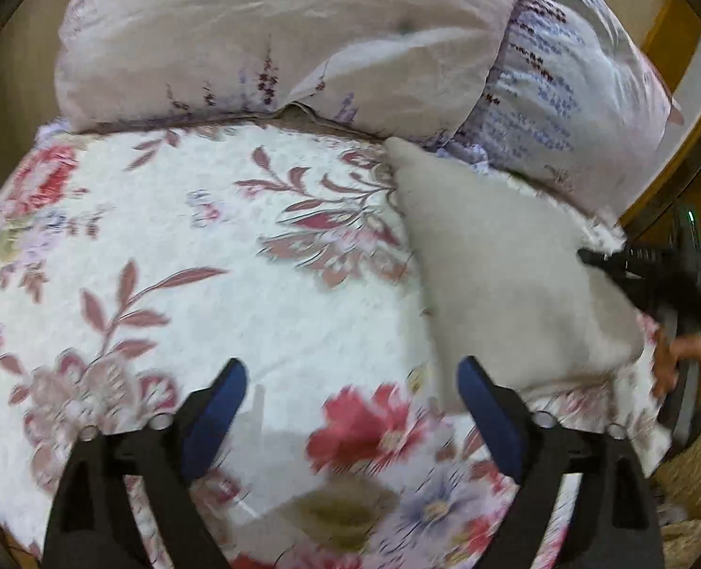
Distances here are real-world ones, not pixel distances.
dist the point at (314, 356) to the point at (401, 433): 0.071 m
the bedspread @ (213, 260) observed depth: 0.184 m
